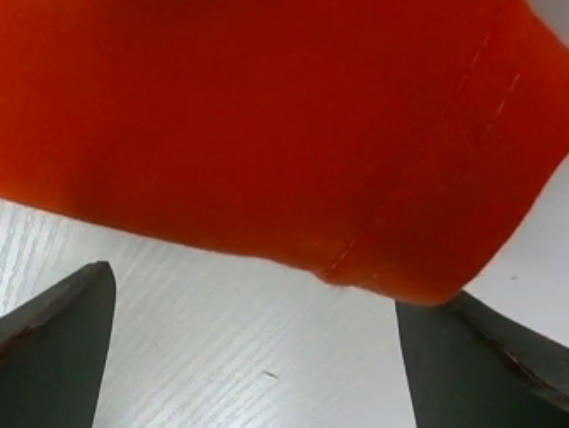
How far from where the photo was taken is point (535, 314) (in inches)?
6.98

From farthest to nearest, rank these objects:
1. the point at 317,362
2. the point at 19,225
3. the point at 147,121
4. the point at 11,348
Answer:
the point at 317,362, the point at 19,225, the point at 147,121, the point at 11,348

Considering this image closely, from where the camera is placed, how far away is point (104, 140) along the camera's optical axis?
11.6 centimetres

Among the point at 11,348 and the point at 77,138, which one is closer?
the point at 11,348

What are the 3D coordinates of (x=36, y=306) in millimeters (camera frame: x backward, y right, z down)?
(-114, -43, 16)

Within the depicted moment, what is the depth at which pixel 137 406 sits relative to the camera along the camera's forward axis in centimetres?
23.2

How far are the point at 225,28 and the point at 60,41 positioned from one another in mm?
29

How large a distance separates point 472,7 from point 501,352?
1.97 inches

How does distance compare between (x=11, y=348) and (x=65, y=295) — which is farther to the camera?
(x=65, y=295)

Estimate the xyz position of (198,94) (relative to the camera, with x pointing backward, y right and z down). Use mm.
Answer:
(-111, -15, -20)

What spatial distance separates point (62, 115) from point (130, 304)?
0.268ft

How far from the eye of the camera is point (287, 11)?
104mm

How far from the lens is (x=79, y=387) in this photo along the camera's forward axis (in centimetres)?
12.3

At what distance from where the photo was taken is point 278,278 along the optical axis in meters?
0.173

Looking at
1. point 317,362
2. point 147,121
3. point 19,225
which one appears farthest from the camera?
point 317,362

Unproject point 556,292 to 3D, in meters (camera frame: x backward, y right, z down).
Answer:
(-0.169, 0.068, 0.020)

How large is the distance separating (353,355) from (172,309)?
5.5 centimetres

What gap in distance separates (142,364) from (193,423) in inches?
1.67

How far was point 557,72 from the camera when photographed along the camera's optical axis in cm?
9.9

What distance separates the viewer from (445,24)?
10.0 cm

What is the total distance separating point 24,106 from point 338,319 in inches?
4.09

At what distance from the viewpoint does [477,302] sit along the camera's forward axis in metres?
0.119

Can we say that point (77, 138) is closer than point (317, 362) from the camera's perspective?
Yes
